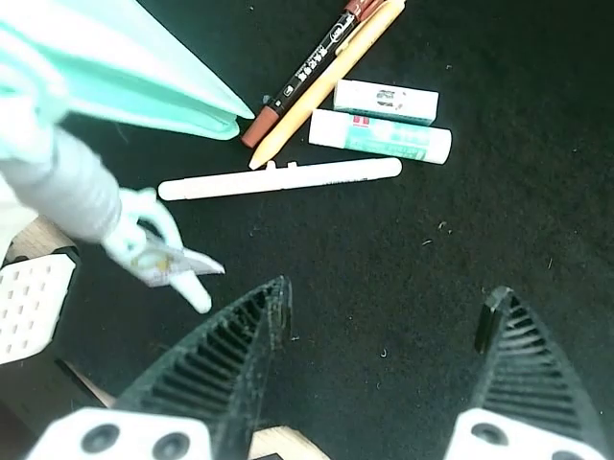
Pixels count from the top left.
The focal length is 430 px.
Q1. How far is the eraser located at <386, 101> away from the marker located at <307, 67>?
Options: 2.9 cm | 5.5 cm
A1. 5.5 cm

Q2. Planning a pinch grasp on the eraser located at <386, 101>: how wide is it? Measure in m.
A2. 0.020 m

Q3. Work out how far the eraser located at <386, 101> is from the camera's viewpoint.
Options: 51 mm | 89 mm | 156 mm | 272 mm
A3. 272 mm

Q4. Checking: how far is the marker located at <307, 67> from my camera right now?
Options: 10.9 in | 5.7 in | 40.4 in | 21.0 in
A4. 10.9 in

